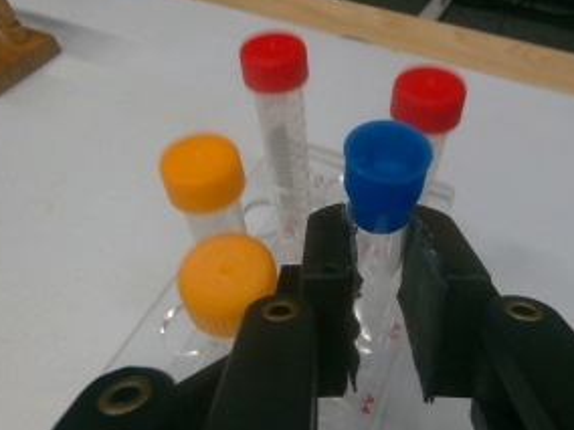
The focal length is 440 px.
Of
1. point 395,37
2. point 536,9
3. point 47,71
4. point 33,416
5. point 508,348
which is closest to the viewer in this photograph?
point 508,348

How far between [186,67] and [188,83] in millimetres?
22

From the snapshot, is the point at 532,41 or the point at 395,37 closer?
the point at 395,37

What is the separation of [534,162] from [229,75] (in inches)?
9.06

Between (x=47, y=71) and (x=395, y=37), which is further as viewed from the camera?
(x=395, y=37)

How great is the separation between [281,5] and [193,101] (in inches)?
7.47

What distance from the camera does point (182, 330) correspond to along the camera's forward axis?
218 mm

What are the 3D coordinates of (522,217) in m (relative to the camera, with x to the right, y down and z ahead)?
(0.137, 0.001, 0.243)

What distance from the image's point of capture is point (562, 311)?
20.6cm

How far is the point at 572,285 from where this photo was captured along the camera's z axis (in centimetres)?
21.3

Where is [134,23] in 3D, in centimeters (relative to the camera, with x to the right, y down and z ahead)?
(-13.3, -16.9, 40.3)

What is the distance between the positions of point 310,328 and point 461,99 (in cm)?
8.4

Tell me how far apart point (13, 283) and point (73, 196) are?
0.060 m

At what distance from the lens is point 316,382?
0.197ft

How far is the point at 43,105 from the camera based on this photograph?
0.336 metres

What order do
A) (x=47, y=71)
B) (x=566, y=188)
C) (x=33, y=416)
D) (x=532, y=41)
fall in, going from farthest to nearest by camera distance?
1. (x=532, y=41)
2. (x=47, y=71)
3. (x=566, y=188)
4. (x=33, y=416)

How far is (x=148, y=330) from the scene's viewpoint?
219 millimetres

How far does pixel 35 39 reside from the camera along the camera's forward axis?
36.4 cm

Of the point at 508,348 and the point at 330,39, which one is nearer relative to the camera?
the point at 508,348

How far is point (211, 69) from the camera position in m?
0.353

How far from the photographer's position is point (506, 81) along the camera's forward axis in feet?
1.056

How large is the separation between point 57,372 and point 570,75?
0.423m

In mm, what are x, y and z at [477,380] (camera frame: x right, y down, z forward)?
(34, 29, 74)
